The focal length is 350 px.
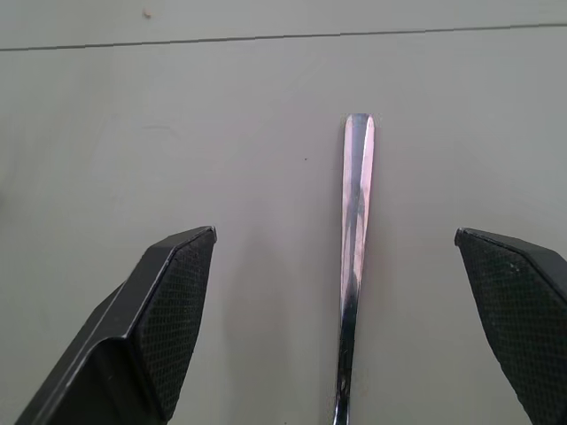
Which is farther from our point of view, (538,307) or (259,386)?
(259,386)

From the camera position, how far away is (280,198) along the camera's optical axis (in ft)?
0.463

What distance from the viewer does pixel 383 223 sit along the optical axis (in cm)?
13.0

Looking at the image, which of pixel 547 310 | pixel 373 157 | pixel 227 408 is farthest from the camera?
pixel 373 157

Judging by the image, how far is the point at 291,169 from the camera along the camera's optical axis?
0.148 metres

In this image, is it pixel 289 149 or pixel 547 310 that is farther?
pixel 289 149

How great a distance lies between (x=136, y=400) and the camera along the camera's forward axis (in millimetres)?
60

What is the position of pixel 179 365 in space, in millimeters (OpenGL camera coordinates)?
(-21, -31, -71)

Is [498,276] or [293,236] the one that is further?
[293,236]

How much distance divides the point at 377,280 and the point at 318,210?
0.115 ft

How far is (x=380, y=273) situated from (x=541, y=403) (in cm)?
6.0

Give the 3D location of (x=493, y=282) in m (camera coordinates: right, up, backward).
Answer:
(0.050, -0.016, -0.082)

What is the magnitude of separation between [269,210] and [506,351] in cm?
8.9

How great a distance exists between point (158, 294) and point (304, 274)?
0.068 m

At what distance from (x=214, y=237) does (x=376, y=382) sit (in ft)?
0.215

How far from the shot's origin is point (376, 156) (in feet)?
0.481

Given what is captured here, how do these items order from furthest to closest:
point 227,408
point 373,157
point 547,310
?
point 373,157 > point 227,408 > point 547,310

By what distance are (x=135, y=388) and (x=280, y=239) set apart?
0.259ft

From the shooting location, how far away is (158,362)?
63 millimetres

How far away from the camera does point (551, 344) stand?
0.063m

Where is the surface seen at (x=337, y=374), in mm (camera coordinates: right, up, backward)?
(18, -51, -108)

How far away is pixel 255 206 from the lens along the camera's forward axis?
140 mm

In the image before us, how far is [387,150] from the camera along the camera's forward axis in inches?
5.81
